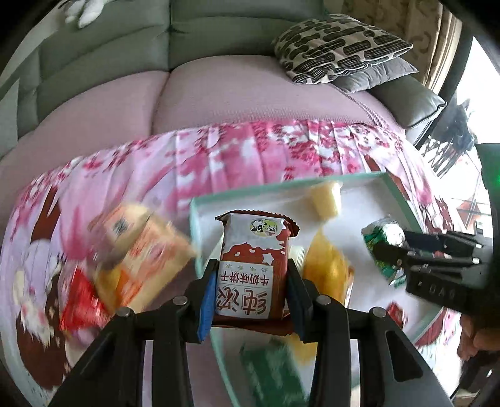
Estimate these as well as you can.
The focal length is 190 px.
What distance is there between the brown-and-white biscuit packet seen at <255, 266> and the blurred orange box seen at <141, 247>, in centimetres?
9.2 cm
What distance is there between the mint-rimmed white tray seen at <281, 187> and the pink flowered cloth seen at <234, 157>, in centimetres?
8.9 cm
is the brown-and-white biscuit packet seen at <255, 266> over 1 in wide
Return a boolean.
True
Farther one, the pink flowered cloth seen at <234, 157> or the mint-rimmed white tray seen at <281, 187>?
The pink flowered cloth
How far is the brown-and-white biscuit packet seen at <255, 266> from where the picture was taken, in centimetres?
9.9 cm
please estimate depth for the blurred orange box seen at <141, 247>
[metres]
0.130 m
